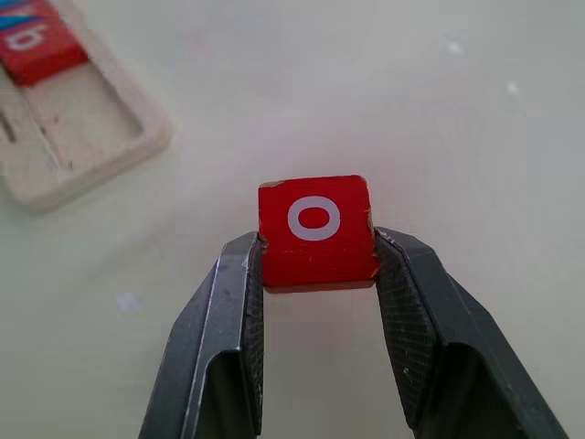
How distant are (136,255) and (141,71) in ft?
0.283

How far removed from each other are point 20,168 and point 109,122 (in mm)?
36

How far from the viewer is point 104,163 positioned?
13.4 centimetres

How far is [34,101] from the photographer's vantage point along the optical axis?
15.1cm

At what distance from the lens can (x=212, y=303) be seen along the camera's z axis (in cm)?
6.7

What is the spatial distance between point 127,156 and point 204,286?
86 millimetres

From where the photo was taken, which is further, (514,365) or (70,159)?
(70,159)

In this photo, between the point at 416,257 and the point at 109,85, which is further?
the point at 109,85

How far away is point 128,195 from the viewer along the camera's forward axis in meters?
0.129

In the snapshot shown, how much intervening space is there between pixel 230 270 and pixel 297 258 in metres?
0.021

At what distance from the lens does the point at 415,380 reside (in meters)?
0.067

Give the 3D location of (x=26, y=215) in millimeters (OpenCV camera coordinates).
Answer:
(-93, -1, 127)

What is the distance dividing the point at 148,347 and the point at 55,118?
0.104 metres

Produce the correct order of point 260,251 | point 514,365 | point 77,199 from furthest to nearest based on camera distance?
1. point 77,199
2. point 260,251
3. point 514,365

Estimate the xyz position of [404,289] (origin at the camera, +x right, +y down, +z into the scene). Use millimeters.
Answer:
(24, 14, 73)

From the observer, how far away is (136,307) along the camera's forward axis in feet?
0.362

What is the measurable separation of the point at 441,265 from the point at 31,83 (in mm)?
177

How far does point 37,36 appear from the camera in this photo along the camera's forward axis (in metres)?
0.159

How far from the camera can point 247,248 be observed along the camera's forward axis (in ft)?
0.287

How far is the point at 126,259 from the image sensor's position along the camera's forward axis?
0.118 m

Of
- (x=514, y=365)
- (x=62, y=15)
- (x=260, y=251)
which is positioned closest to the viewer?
(x=514, y=365)

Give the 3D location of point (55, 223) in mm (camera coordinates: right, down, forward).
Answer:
(-81, 2, 125)
